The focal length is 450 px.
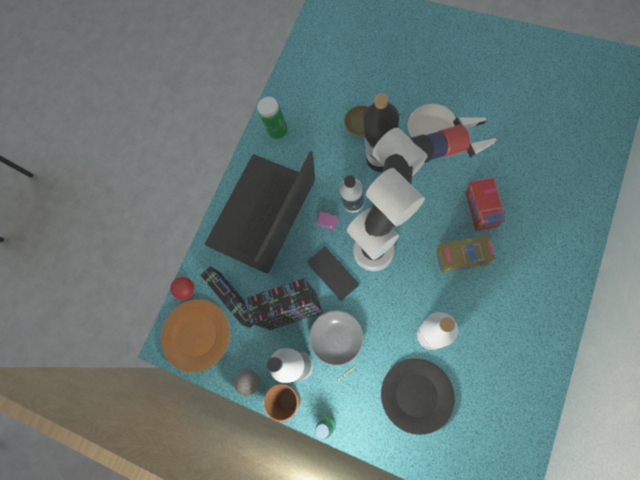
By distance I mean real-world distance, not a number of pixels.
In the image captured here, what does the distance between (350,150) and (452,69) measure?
1.337 feet

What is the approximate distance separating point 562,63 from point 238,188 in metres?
1.035

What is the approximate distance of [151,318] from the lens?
7.215 ft

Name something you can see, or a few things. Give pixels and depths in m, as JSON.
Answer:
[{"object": "block", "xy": [327, 220], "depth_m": 1.297}, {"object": "jar", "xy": [272, 118], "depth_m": 1.292}, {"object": "box", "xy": [465, 254], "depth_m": 1.165}]

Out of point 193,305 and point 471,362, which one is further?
point 193,305

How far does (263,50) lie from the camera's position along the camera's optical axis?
8.328ft

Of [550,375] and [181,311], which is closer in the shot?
[550,375]

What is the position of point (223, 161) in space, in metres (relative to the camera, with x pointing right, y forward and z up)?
(-0.505, 2.381, 0.413)

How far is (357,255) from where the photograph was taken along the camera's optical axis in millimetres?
1242

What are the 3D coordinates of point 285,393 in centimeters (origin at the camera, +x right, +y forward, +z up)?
(-9.2, 119.9, -40.4)

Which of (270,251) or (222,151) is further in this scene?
(222,151)

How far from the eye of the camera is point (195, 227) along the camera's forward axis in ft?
7.541

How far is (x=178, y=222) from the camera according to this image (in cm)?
232.0

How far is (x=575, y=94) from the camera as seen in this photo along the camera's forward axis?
4.344 feet

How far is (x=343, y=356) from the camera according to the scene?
1.198m

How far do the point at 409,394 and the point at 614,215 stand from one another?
0.726 meters

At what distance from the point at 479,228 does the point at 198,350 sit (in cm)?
84.1

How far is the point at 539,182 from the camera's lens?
1267 mm
